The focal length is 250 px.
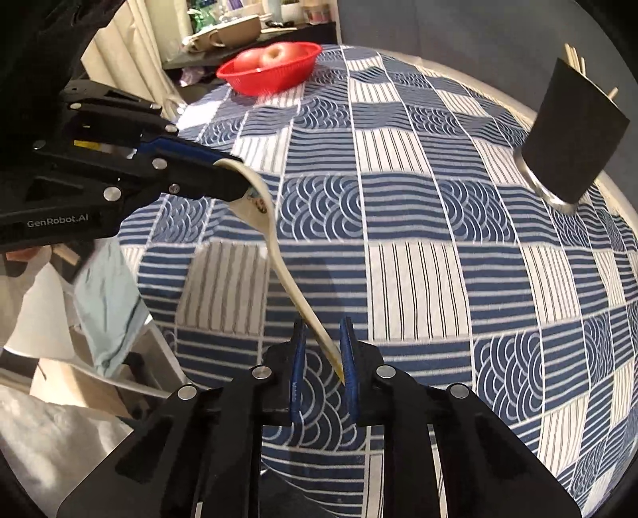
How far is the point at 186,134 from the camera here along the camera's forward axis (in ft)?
0.986

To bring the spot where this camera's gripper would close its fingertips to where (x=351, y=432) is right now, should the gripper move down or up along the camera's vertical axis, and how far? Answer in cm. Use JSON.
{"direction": "down", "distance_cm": 6.9}

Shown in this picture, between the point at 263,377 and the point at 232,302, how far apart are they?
0.358 ft

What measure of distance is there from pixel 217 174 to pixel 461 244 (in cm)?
18.1

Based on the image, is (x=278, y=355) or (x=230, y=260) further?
(x=230, y=260)

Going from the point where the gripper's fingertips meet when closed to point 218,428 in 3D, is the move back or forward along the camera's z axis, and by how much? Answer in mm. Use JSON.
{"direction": "back", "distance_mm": 77}

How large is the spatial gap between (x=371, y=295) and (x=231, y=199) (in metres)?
0.110

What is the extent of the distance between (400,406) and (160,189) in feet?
0.394

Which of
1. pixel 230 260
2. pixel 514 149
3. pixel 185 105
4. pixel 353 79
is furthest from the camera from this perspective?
pixel 185 105

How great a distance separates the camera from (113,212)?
6.4cm

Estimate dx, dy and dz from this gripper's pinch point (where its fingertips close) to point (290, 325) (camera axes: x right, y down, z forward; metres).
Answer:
(-0.020, 0.005, 0.034)

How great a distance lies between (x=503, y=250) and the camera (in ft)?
0.548

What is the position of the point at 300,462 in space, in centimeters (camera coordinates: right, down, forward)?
(-1.2, 12.8, 12.0)

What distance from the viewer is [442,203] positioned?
0.193m

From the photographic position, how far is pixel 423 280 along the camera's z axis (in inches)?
6.54

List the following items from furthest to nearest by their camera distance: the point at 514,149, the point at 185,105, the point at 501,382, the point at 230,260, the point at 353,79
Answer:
the point at 185,105 > the point at 353,79 > the point at 514,149 > the point at 230,260 > the point at 501,382

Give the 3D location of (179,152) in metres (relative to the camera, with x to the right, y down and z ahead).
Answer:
(-0.069, -0.056, 0.099)

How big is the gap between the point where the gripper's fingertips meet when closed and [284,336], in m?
0.041

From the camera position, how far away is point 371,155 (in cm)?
22.7

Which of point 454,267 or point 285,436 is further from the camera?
point 454,267

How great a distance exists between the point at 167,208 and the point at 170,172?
0.576 feet

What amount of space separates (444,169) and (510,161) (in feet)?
0.378

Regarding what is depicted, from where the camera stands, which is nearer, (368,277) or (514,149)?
(368,277)

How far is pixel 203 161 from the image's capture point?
0.103 m

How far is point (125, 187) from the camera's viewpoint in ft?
0.229

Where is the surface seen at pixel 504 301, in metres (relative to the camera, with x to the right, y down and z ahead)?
(0.145, 0.028, 0.150)

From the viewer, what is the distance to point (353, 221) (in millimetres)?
195
